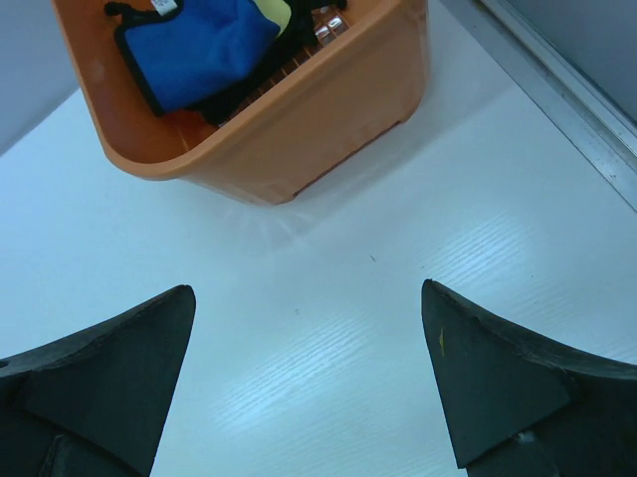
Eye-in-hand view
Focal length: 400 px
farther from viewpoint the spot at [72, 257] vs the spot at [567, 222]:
the spot at [72, 257]
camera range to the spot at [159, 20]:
41.3cm
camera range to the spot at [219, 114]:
41.9cm
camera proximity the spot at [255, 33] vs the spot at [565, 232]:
the spot at [565, 232]
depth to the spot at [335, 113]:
29.4cm
